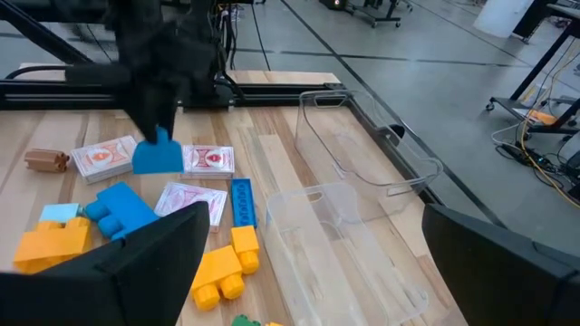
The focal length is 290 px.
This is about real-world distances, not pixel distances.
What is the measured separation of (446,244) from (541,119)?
3.61 metres

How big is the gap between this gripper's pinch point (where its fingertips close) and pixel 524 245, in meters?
0.06

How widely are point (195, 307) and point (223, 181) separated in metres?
0.21

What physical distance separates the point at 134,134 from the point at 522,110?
11.634ft

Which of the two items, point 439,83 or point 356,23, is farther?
point 356,23

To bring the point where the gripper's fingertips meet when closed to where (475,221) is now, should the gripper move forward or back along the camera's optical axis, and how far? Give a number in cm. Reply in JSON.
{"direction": "back", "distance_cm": 2.1}

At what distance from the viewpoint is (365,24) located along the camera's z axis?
463.9 centimetres

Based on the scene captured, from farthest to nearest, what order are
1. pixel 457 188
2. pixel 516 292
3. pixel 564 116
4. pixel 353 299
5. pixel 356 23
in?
pixel 356 23 > pixel 564 116 > pixel 457 188 > pixel 353 299 > pixel 516 292

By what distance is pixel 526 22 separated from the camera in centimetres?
515.6

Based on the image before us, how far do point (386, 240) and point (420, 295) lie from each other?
0.09 metres

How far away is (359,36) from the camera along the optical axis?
4110 millimetres

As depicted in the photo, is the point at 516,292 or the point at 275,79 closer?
the point at 516,292

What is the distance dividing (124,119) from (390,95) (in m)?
2.77

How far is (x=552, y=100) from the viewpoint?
10.098 ft

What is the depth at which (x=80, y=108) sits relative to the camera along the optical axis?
564 millimetres

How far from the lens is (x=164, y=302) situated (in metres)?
0.08

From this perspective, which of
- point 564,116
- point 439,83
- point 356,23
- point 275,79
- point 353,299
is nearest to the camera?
point 353,299

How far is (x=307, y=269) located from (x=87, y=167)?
1.185ft

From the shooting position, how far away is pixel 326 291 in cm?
39.9

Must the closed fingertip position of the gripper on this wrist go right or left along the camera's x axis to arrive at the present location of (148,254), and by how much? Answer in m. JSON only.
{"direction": "left", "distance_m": 0.044}

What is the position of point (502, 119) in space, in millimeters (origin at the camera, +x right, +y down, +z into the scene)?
(2212, -469, 3046)

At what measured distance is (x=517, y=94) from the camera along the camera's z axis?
122.14 inches

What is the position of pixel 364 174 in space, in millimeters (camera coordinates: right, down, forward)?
(151, 20, 597)

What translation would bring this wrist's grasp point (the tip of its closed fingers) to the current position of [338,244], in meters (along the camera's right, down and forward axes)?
(0.065, 0.106, 0.351)

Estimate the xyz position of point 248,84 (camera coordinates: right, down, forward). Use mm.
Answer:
(-102, -198, 736)

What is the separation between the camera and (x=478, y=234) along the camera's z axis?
0.08 m

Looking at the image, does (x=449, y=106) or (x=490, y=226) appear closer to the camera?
(x=490, y=226)
